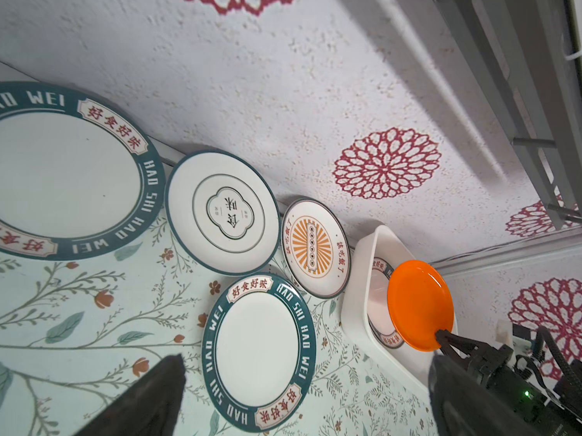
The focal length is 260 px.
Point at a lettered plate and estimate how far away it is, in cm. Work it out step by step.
Position in the image: (59, 185)
Endpoints: (59, 87), (59, 259)
Size in the image = 259 - 87 = 172 px
Real size ≈ 18.0 cm
Distance from the camera = focal length × real size / size in the image = 260 × 18.0 / 172 = 27.2 cm
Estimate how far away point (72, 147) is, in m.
0.285
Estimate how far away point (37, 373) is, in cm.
21.9
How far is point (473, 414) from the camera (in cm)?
7.0
